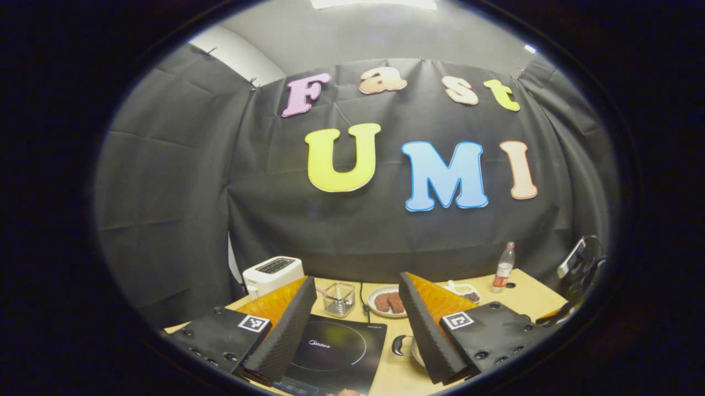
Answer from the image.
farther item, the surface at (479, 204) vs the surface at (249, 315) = surface at (479, 204)
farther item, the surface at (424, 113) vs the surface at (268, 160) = surface at (268, 160)
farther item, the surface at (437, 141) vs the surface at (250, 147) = surface at (250, 147)
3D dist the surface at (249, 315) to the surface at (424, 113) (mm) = 934
